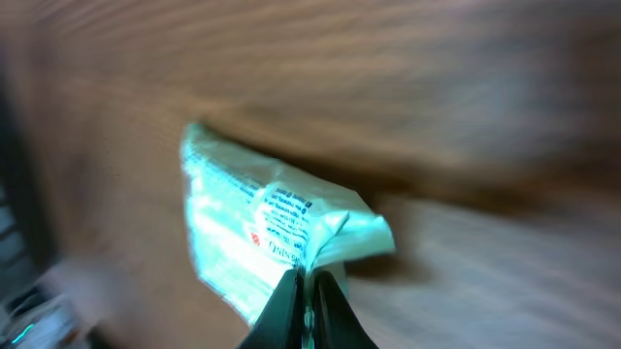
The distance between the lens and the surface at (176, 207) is 22 cm.
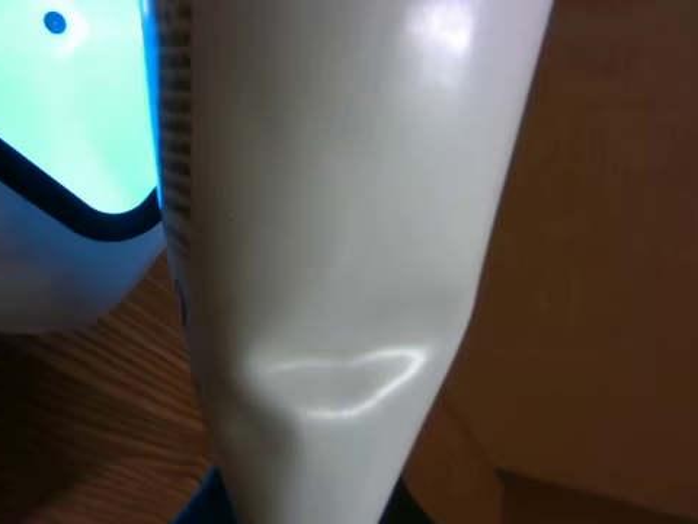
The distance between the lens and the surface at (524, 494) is 66 cm.
